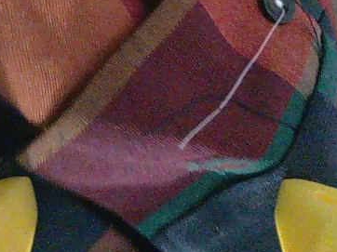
**left/right + up/down from the tool axis to the plaid shirt at (x=163, y=76)**
That's 0.2 cm to the right and 3.0 cm up.

**How far past the fingertips, in the pointing direction, is the plaid shirt at (x=163, y=76)?**
1.1 cm or so.

